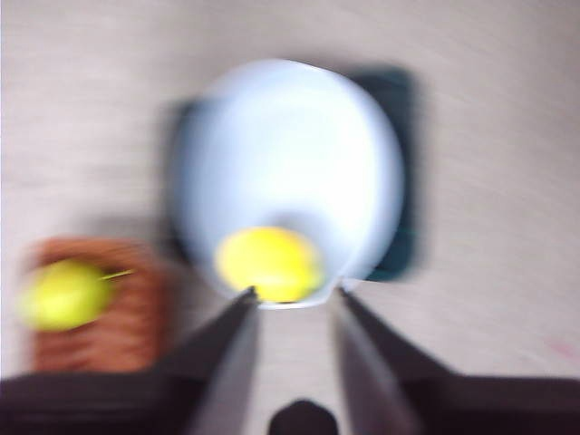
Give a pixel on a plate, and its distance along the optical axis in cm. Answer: (299, 136), 34.7 centimeters
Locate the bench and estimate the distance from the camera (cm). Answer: bench not visible
